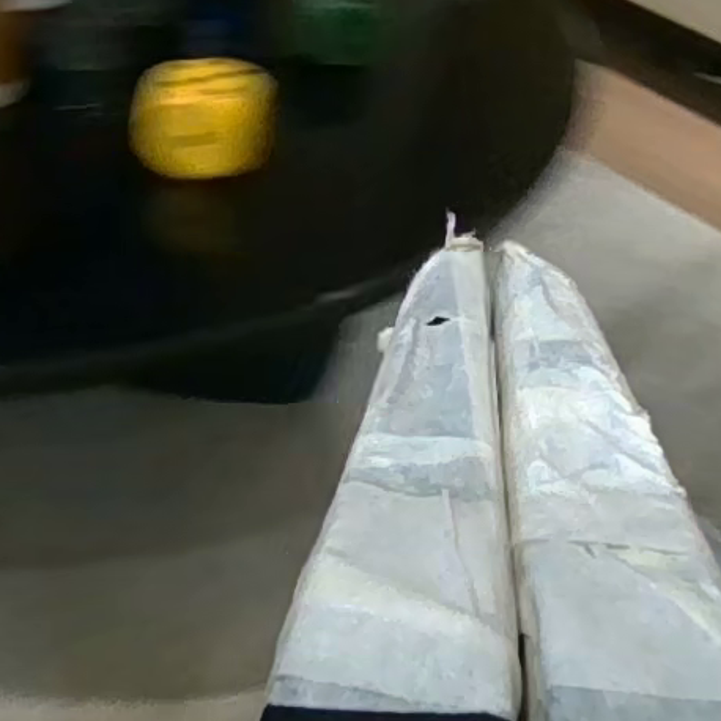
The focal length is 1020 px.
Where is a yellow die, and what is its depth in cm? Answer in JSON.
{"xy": [203, 99], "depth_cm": 52.7}
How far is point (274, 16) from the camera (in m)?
0.736
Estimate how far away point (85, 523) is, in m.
0.908
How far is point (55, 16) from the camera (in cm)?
68.0
